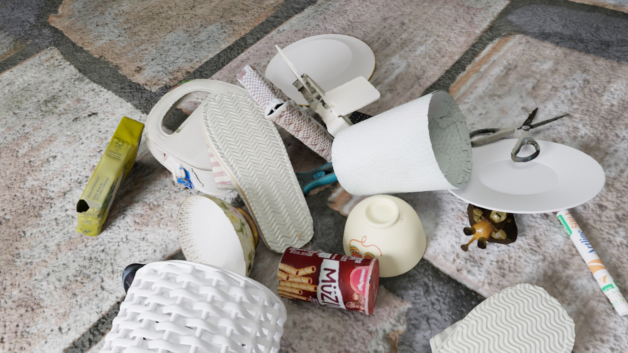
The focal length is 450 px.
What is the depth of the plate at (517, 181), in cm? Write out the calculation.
Edge pixels: (449, 190), (596, 195)
Actual size ≈ 20.7 cm
Size in pixels = √((596 − 449)² + (195 − 190)²) = 147 px
Distance from the camera = focal length × actual size ÷ size in pixels = 450 × 20.7 ÷ 147 = 63.4 cm
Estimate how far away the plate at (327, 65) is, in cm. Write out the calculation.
Edge pixels: (274, 84), (369, 47)
Actual size ≈ 20.9 cm
Size in pixels = √((369 − 274)² + (84 − 47)²) = 102 px
Distance from the camera = focal length × actual size ÷ size in pixels = 450 × 20.9 ÷ 102 = 92.2 cm
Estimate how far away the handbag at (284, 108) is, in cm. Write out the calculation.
Edge pixels: (237, 74), (331, 153)
Actual size ≈ 19.5 cm
Size in pixels = √((331 − 237)² + (153 − 74)²) = 123 px
Distance from the camera = focal length × actual size ÷ size in pixels = 450 × 19.5 ÷ 123 = 71.3 cm
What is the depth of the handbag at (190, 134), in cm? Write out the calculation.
Edge pixels: (206, 79), (207, 194)
Actual size ≈ 20.0 cm
Size in pixels = √((207 − 206)² + (194 − 79)²) = 115 px
Distance from the camera = focal length × actual size ÷ size in pixels = 450 × 20.0 ÷ 115 = 78.3 cm
